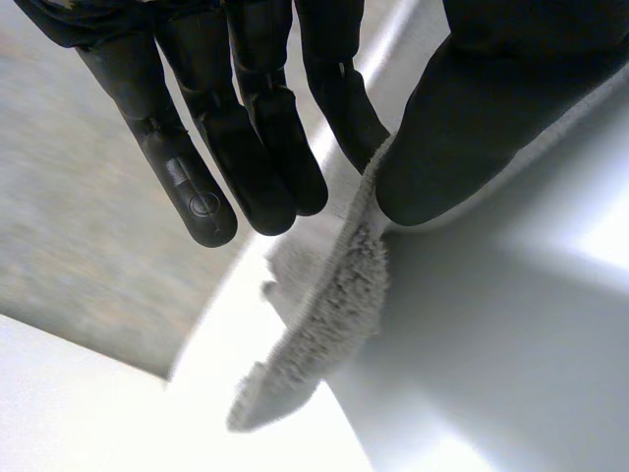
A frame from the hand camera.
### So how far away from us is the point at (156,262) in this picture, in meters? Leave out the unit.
0.592

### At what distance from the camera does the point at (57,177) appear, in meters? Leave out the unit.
0.527

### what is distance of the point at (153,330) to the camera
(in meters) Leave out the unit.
0.610

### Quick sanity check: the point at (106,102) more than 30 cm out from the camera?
yes

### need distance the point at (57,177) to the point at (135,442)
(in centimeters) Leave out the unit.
36.2

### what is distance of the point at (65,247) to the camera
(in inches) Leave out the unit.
21.5

